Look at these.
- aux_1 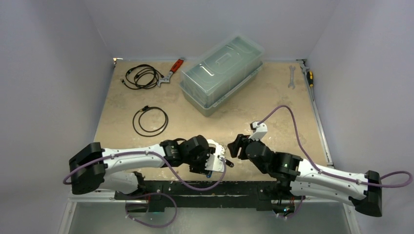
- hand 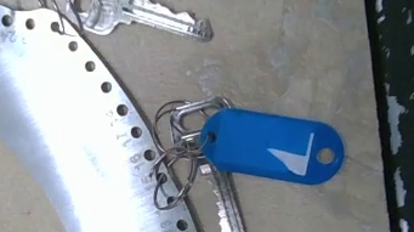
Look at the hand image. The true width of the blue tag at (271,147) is 2.2 cm.
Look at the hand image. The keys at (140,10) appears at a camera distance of 18.1 cm.
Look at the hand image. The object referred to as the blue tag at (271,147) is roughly 5.0 cm long.
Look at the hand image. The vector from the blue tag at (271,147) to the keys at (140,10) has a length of 6.6 cm.
